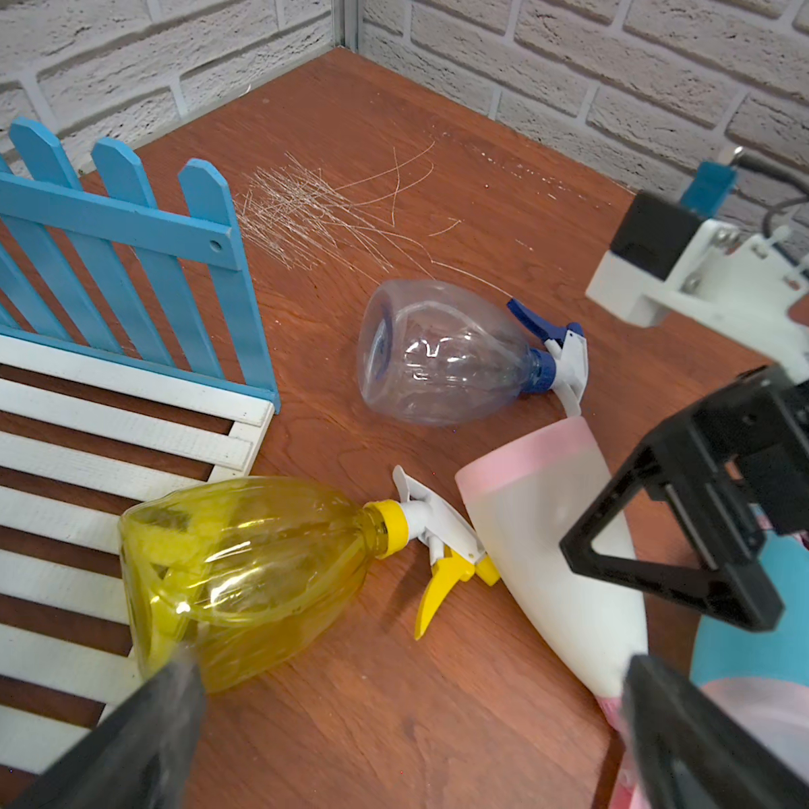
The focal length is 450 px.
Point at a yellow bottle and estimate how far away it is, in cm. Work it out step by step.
Location: (243, 567)
Edges: (128, 606), (387, 552)
Span in pixels = sqrt((387 - 128)^2 + (606 - 552)^2) = 265 px
Actual span ≈ 12.0 cm
Distance from the camera = focal length * actual span / span in pixels = 450 * 12.0 / 265 = 20.4 cm
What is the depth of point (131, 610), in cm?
18.7
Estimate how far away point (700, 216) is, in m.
0.178
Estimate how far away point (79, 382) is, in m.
0.324
